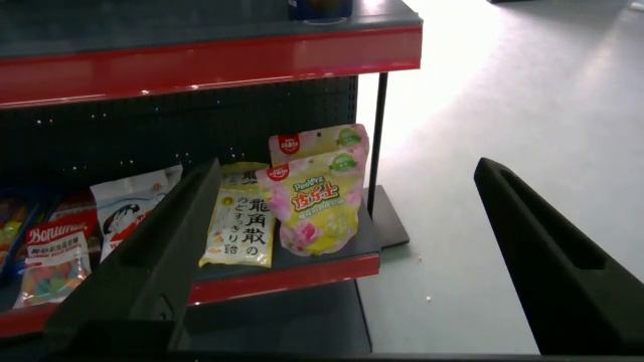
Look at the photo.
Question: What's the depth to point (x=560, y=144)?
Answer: About 1.62 m.

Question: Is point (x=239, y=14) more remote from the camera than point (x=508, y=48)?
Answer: No.

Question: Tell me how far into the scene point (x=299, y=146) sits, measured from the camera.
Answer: About 0.55 m.

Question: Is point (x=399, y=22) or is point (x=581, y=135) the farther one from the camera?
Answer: Point (x=581, y=135).

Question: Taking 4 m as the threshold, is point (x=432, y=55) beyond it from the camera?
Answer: No.

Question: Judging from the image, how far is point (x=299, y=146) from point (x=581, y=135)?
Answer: About 1.74 m.

